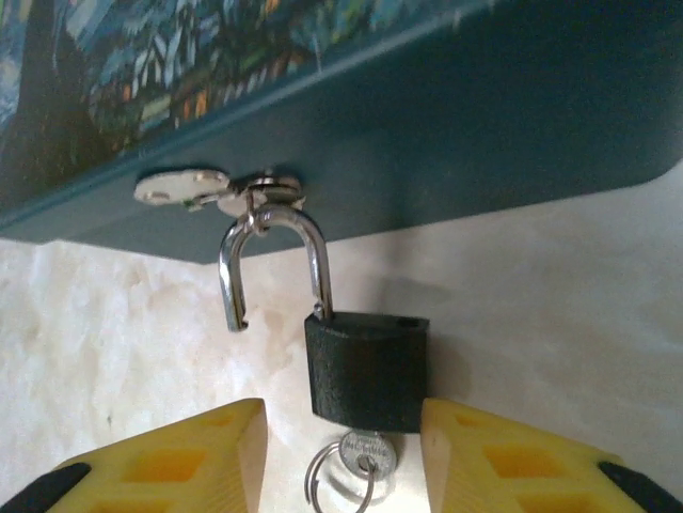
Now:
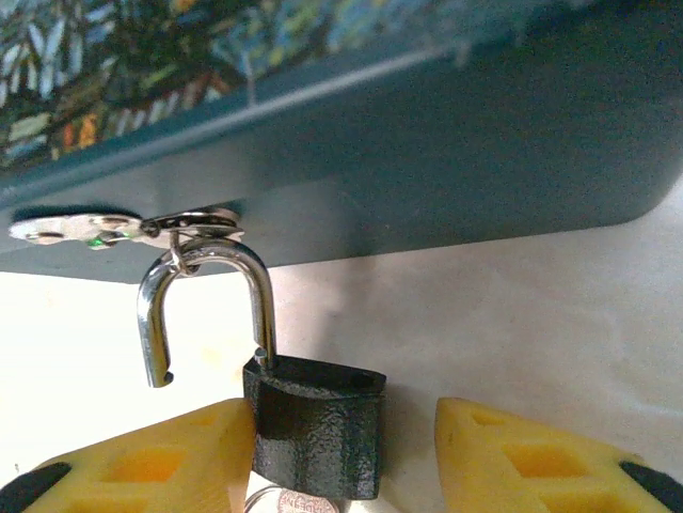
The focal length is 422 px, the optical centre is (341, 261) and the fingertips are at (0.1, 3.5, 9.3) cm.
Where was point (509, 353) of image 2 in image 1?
[543, 303]
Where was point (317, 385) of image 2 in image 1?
[369, 329]
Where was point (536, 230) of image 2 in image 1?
[560, 194]
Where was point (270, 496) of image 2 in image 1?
[334, 450]
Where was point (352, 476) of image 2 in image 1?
[401, 409]
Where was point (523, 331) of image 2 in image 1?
[556, 283]
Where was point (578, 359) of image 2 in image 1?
[608, 305]
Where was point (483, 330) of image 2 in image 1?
[520, 285]
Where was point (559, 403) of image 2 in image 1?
[590, 346]
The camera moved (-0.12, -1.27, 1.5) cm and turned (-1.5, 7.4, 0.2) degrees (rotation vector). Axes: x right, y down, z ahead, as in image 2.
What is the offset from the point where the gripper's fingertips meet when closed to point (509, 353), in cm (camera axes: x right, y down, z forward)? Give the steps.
Same point in image 1: (543, 303)
Lens distortion: small
With the camera's turn undone = (543, 303) rotated by (1.5, -7.4, -0.2) degrees = (479, 289)
Disparity in y = 289 - 353 = -64 px
Pixels from centre = 289 - 261 = 28 px
Depth = (focal length * move down - pixels from centre * move ahead) / disparity = (422 * (-1.27) - 28 * 1.5) / (-64) = (-535.94 - 42) / (-64) = -577.94 / (-64) = 9.0 cm
Right of the camera = (x - centre x) * depth / focal length = (509 - 341) * 9.0 / 422 = 3.6 cm
Down from the camera = (y - centre y) * depth / focal length = (353 - 261) * 9.0 / 422 = 2.0 cm
Offset = (right, down, depth) - fingertips = (3.6, 2.0, 9.0) - (0.1, 3.5, 9.3) = (3.5, -1.5, -0.3) cm
Between the fingers? maybe
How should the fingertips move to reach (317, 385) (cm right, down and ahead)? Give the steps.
Same point in image 1: (369, 329)
Lens distortion: small
With the camera's turn undone = (369, 329) rotated by (1.5, -7.4, -0.2) degrees = (315, 318)
Disparity in y = 318 - 385 = -67 px
Pixels from centre = 318 - 261 = 57 px
Depth = (focal length * move down - pixels from centre * move ahead) / disparity = (422 * (-1.27) - 57 * 1.5) / (-67) = (-535.94 - 85.5) / (-67) = -621.44 / (-67) = 9.3 cm
Right of the camera = (x - centre x) * depth / focal length = (317 - 341) * 9.3 / 422 = -0.5 cm
Down from the camera = (y - centre y) * depth / focal length = (385 - 261) * 9.3 / 422 = 2.7 cm
Offset = (right, down, depth) - fingertips = (-0.5, 2.7, 9.3) - (0.1, 3.5, 9.3) = (-0.6, -0.8, 0.0) cm
Between the fingers? yes
